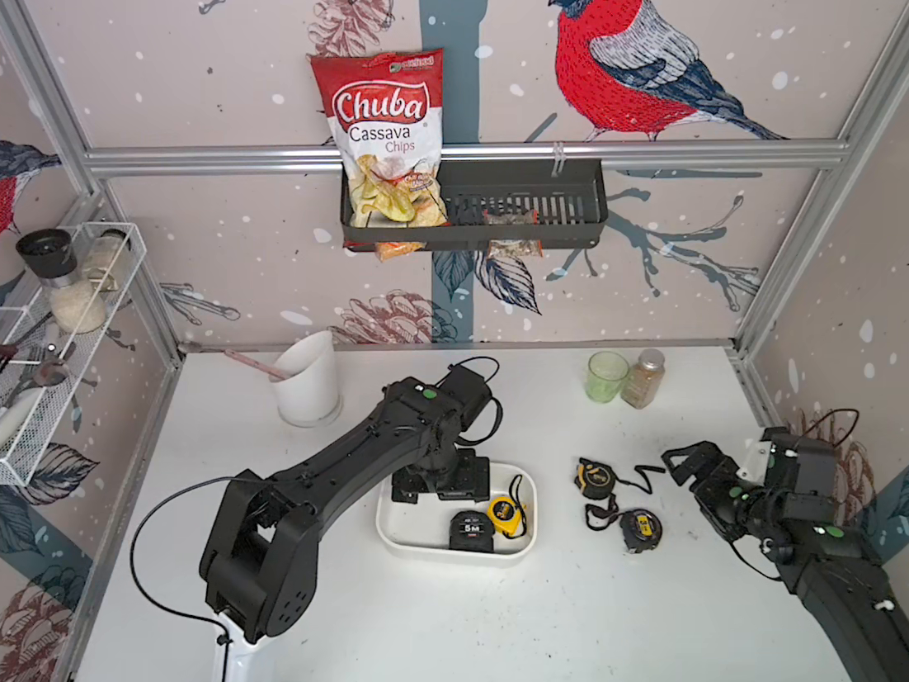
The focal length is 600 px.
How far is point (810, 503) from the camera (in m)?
0.629
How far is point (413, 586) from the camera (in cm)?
91.7
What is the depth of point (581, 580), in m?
0.914
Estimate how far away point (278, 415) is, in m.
1.106
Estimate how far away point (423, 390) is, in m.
0.673
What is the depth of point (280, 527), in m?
0.496
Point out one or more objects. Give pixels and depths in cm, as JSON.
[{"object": "white pitcher", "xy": [310, 396], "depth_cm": 104.4}]
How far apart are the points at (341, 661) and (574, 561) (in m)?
0.381
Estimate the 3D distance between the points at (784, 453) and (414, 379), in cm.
40.5
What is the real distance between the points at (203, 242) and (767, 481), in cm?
97.7
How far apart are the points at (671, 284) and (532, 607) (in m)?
0.705
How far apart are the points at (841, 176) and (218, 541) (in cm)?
106.9
